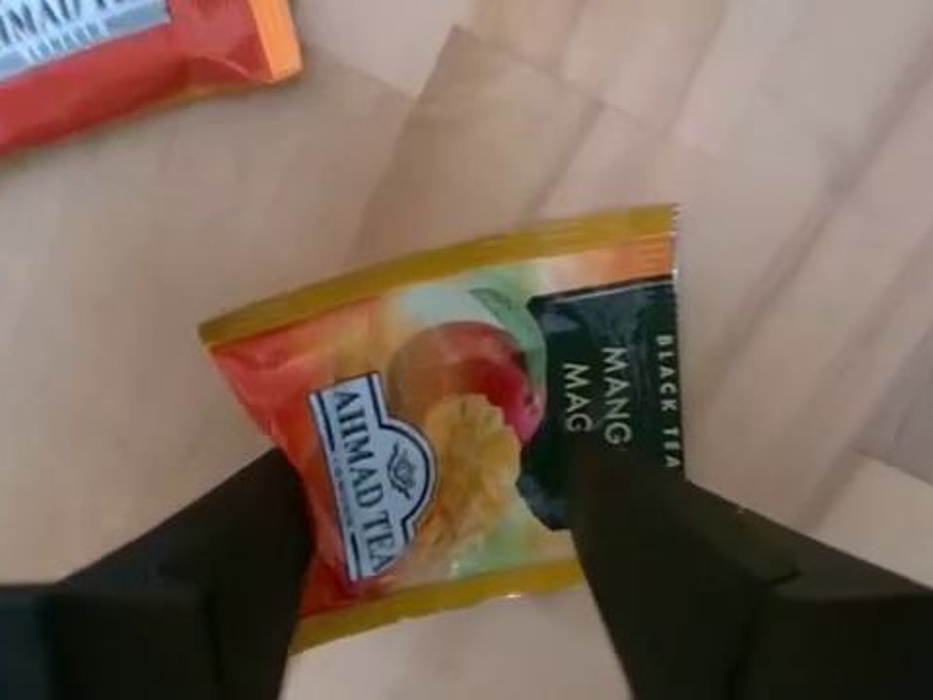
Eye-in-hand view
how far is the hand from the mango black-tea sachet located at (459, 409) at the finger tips 19 millimetres
